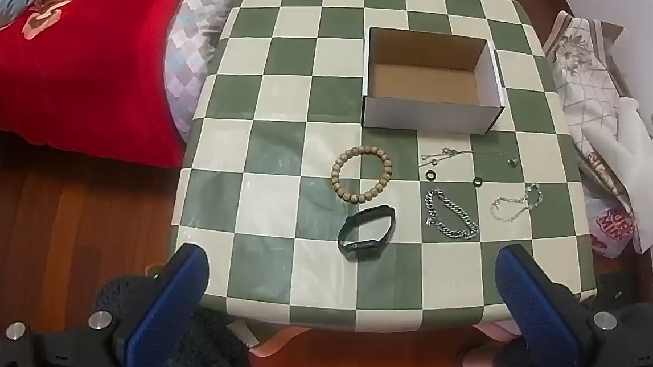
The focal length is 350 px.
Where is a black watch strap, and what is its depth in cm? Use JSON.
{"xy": [352, 249], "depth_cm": 36.7}
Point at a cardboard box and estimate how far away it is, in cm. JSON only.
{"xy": [434, 82], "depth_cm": 51.0}
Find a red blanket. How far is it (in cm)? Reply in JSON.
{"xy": [70, 77], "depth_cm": 50.4}
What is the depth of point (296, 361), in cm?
69.7
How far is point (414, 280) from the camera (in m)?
0.379
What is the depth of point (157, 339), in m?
0.069
